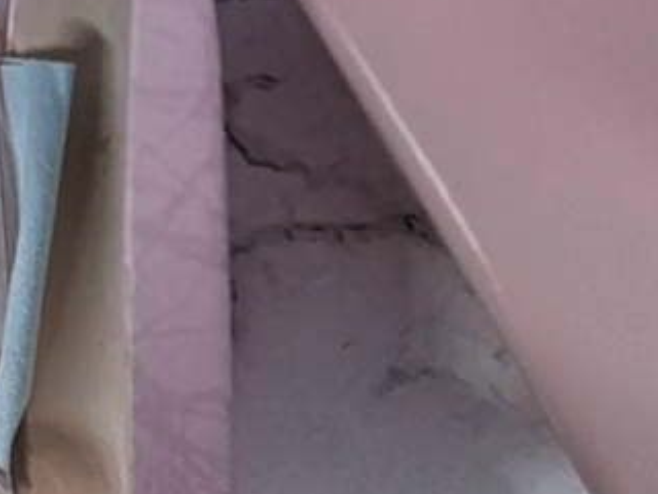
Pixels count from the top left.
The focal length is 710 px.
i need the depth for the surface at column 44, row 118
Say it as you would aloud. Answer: ten centimetres
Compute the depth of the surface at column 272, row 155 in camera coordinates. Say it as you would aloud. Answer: eleven centimetres
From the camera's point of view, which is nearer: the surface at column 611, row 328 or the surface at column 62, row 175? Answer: the surface at column 611, row 328
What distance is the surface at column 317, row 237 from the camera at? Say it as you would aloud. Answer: eleven centimetres
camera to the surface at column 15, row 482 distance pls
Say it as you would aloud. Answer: eleven centimetres
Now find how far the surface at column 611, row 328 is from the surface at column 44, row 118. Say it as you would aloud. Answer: nine centimetres
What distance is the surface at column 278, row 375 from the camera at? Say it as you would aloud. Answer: twelve centimetres
